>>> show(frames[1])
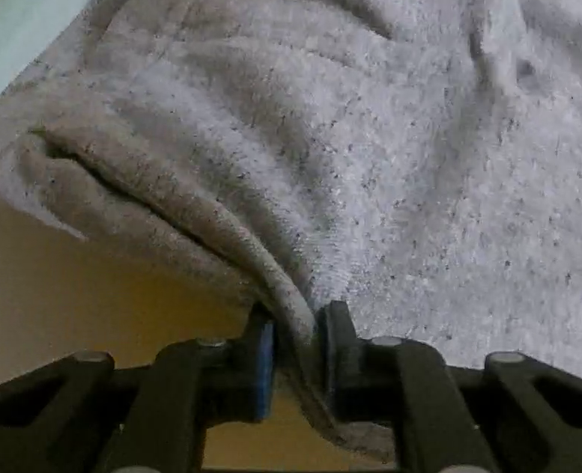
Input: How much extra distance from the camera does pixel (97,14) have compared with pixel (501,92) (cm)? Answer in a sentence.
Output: I'd say 3.8 cm.
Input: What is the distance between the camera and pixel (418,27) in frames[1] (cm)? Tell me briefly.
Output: 25.3 cm.
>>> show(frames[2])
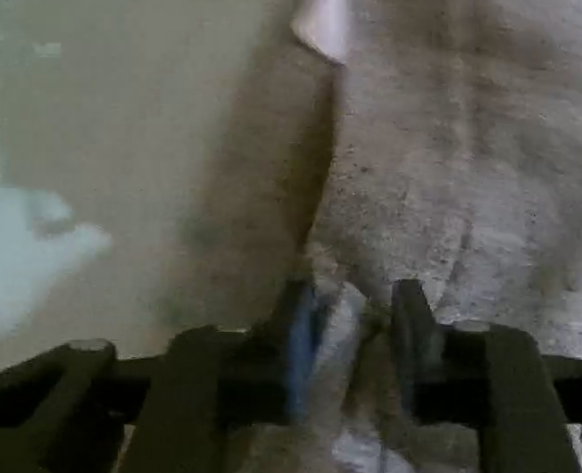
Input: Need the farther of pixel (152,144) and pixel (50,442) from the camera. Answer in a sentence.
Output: Pixel (152,144) is the more distant one.
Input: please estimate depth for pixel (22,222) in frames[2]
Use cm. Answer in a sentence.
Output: The camera is 21.1 cm from pixel (22,222) in frames[2].
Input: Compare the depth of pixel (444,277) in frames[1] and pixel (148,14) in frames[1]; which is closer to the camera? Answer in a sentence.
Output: Pixel (444,277) in frames[1] sits closer.
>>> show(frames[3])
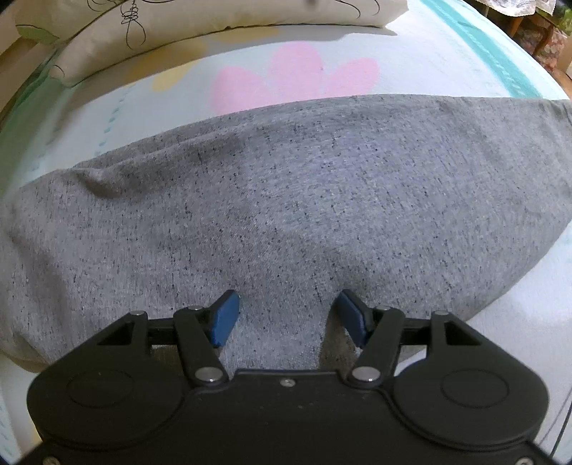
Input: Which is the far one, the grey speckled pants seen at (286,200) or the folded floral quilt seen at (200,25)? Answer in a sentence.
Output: It's the folded floral quilt.
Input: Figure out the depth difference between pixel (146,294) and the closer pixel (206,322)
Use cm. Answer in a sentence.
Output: That's about 4.6 cm.
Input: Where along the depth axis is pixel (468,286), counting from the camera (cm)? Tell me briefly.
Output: About 13.6 cm.
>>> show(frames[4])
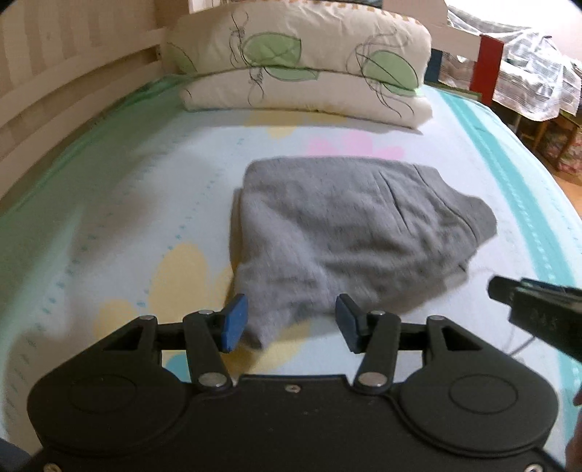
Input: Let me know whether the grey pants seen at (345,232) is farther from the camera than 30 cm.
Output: no
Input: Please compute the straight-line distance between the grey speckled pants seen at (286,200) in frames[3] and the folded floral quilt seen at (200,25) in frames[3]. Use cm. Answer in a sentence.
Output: It comes to 34.9 cm.
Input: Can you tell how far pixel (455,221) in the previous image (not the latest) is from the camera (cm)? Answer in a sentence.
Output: It's about 15.7 cm away.
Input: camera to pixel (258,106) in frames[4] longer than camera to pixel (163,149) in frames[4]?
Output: yes
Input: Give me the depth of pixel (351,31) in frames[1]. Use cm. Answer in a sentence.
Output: It's about 25.0 cm away.
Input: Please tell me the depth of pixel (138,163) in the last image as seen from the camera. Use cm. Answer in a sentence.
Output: The camera is 36.0 cm from pixel (138,163) in the last image.
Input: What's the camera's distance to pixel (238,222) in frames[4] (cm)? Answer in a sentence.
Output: The camera is 26.3 cm from pixel (238,222) in frames[4].
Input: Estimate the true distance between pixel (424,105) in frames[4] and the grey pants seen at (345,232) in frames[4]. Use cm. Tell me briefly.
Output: About 44.2 cm.
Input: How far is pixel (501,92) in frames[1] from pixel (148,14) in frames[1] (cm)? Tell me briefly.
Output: Best guess: 18.1 cm.
